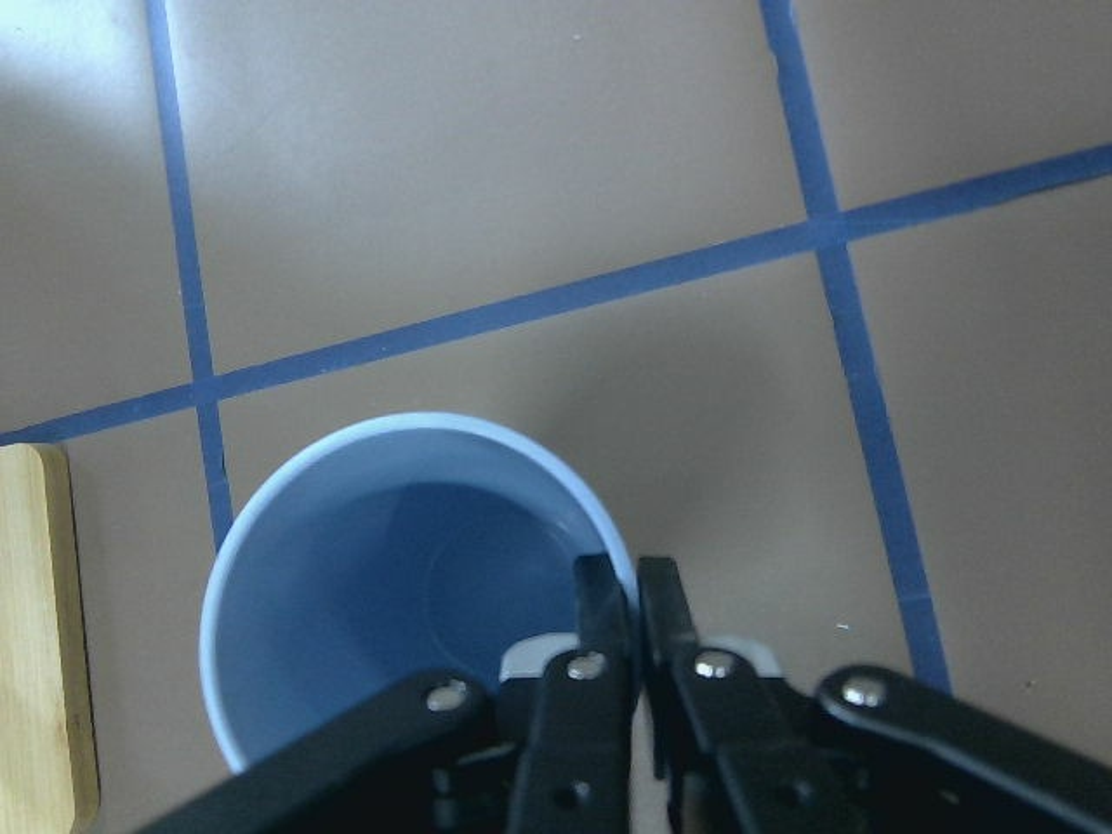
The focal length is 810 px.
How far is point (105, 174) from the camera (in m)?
0.335
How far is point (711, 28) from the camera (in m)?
0.271
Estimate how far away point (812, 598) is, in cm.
25.3
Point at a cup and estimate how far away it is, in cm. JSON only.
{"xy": [374, 574], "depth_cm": 21.6}
